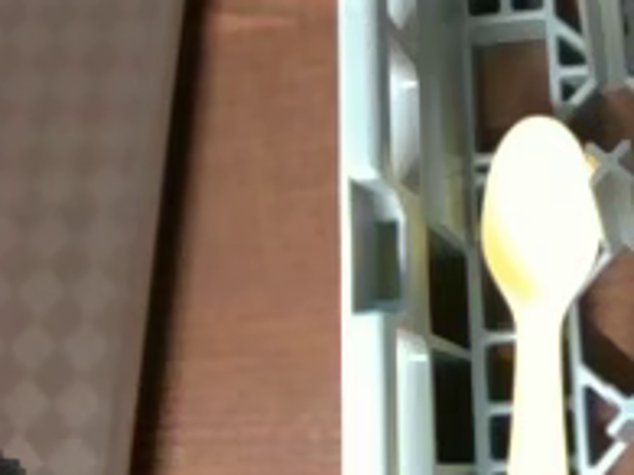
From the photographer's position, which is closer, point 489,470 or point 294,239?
point 489,470

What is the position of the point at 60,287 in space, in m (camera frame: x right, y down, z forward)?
(-0.079, 0.015, 0.362)

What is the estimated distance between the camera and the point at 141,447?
34.4cm

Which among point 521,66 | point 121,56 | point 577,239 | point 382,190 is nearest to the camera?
point 382,190

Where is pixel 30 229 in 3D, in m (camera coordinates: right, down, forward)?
(-0.090, -0.004, 0.370)

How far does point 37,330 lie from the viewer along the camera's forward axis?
1.185 ft

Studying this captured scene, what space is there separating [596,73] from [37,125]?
19.1 cm

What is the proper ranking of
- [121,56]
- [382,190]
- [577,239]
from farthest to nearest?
1. [121,56]
2. [577,239]
3. [382,190]

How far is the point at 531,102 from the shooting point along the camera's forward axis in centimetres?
32.1

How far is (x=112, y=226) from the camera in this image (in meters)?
0.361

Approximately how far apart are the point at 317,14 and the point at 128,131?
0.239 ft

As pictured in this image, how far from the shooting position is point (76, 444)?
0.348 m

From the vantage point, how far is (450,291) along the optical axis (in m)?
0.289

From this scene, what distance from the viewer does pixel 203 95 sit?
0.364 meters

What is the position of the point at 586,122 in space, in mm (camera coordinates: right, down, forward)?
(82, -35, 312)

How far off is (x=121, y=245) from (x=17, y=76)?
0.075 m

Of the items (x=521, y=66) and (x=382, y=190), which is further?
(x=521, y=66)

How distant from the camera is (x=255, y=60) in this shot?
1.184ft

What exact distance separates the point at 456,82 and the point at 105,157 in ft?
0.412

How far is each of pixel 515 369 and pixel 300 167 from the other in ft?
0.322

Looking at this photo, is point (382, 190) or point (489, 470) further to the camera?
point (489, 470)

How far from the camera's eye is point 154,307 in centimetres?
35.3
